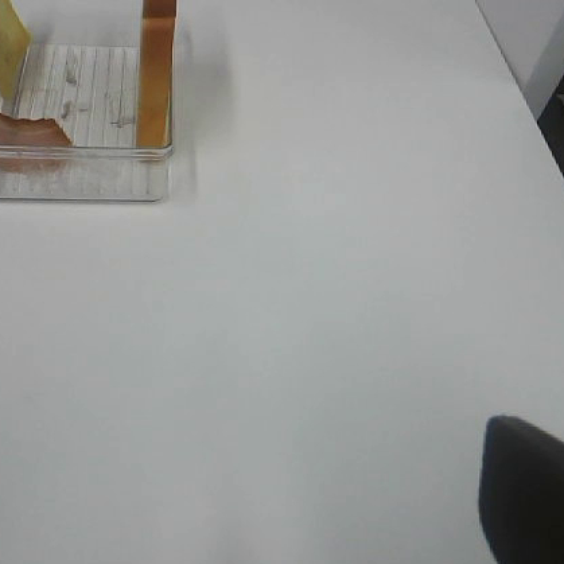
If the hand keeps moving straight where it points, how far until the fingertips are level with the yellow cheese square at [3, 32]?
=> ~41.7cm
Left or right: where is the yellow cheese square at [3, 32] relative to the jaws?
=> Left
